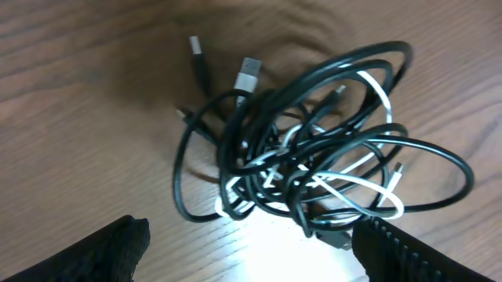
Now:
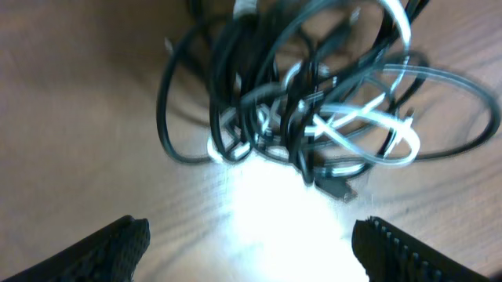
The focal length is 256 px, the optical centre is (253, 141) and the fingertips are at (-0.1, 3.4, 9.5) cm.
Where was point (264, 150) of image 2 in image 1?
[266, 203]
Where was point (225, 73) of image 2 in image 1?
[233, 140]
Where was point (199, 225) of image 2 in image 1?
[206, 275]
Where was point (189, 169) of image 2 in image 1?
[197, 224]
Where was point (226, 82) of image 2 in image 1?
[233, 147]
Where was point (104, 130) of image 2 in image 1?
[120, 189]
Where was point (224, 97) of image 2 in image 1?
[231, 165]
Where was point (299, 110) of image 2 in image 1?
[298, 171]
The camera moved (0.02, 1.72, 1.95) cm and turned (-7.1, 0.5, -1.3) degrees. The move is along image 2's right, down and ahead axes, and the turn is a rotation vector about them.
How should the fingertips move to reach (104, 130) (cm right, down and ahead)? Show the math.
In image 1: (120, 189)
Lens distortion: small
With the camera's turn undone = (120, 189) rotated by (7.1, -0.5, 1.3) degrees = (118, 154)
Disparity in y = 154 − 130 = 24 px
Pixels from centre = 154 − 141 = 13 px
Depth = (focal length × move down − pixels from centre × move ahead) ÷ disparity = (256 × 1.72 − 13 × 1.95) ÷ 24 = (440.32 − 25.35) ÷ 24 = 414.97 ÷ 24 = 17.3 cm
Right of the camera = (x − centre x) × depth ÷ focal length = (104 − 253) × 17.3 ÷ 256 = -10.1 cm
Down from the camera = (y − centre y) × depth ÷ focal length = (130 − 141) × 17.3 ÷ 256 = -0.7 cm
From the fingertips = (right, down, depth) − fingertips = (-10.1, -0.7, 17.3) − (-0.1, 3.4, 9.5) = (-10.0, -4.1, 7.8) cm
Is that point where the fingertips would close? no
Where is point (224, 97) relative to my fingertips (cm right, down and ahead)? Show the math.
In image 1: (231, 165)
Lens distortion: small
With the camera's turn undone = (231, 165) rotated by (7.1, -0.5, 1.3) degrees = (229, 133)
Disparity in y = 133 − 97 = 36 px
Pixels from centre = 133 − 141 = -8 px
Depth = (focal length × move down − pixels from centre × move ahead) ÷ disparity = (256 × 1.72 − (-8) × 1.95) ÷ 36 = (440.32 − (-15.6)) ÷ 36 = 455.92 ÷ 36 = 12.7 cm
Right of the camera = (x − centre x) × depth ÷ focal length = (224 − 253) × 12.7 ÷ 256 = -1.4 cm
Down from the camera = (y − centre y) × depth ÷ focal length = (97 − 141) × 12.7 ÷ 256 = -2.2 cm
From the fingertips = (right, down, depth) − fingertips = (-1.4, -2.2, 12.7) − (-0.1, 3.4, 9.5) = (-1.3, -5.6, 3.2) cm
Is that point where the fingertips would close? no
